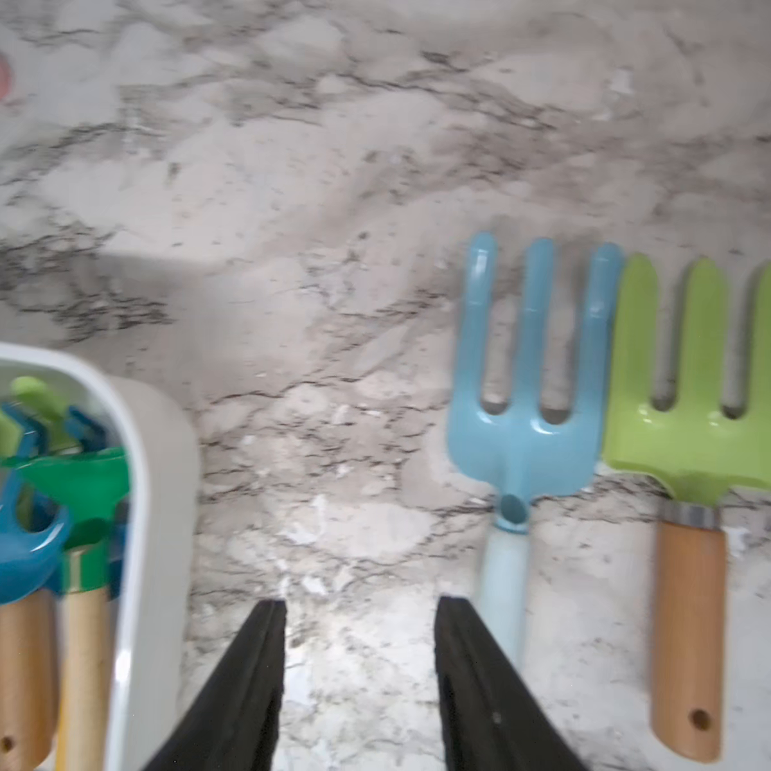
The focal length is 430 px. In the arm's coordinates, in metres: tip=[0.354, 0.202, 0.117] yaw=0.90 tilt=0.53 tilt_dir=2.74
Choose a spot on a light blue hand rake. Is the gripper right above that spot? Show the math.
Light blue hand rake: pixel (536, 459)
Where the gripper would land: (383, 513)
Gap right in the picture ≈ 0.065 m
Gap up in the picture ≈ 0.026 m
Picture right, in the arm's axes = (cos(yaw), sin(yaw)) = (cos(0.90), sin(0.90)) = (0.622, 0.783)
Picture up, in the arm's axes = (-sin(yaw), cos(yaw)) = (-0.783, 0.622)
Move = gap right × picture right + gap up × picture up = 0.065 × (0.622, 0.783) + 0.026 × (-0.783, 0.622) = (0.020, 0.067) m
Goal = tip + move = (0.354, 0.202) + (0.020, 0.067) = (0.374, 0.269) m
Length of the move = √(0.020² + 0.067²) = 0.070 m
Lined up (within 0.02 m)? 0.070 ≥ 0.02, so no
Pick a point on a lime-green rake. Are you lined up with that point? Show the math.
Lime-green rake: pixel (703, 451)
Where the gripper would land: (383, 513)
Gap right in the picture ≈ 0.130 m
Gap up in the picture ≈ 0.031 m
Picture right, in the arm's axes = (cos(yaw), sin(yaw)) = (cos(0.90), sin(0.90)) = (0.622, 0.783)
Picture up, in the arm's axes = (-sin(yaw), cos(yaw)) = (-0.783, 0.622)
Move = gap right × picture right + gap up × picture up = 0.130 × (0.622, 0.783) + 0.031 × (-0.783, 0.622) = (0.057, 0.121) m
Goal = tip + move = (0.354, 0.202) + (0.057, 0.121) = (0.411, 0.323) m
Length of the move = √(0.057² + 0.121²) = 0.134 m
Lined up (within 0.02 m)? 0.134 ≥ 0.02, so no
